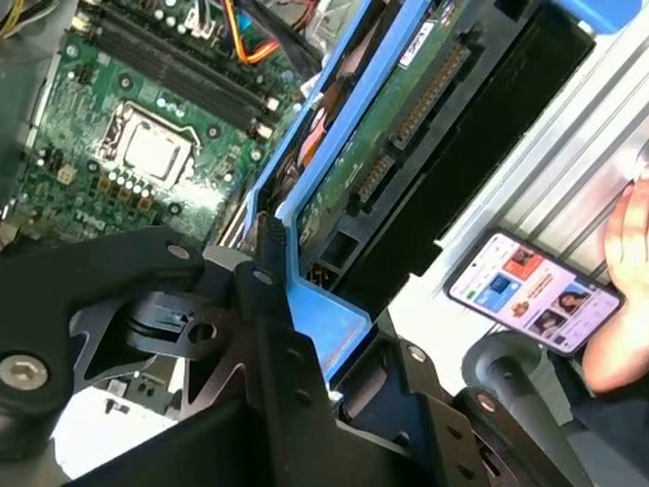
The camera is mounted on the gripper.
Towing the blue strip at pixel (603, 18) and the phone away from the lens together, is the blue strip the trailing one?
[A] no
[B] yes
B
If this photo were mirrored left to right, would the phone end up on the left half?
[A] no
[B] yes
B
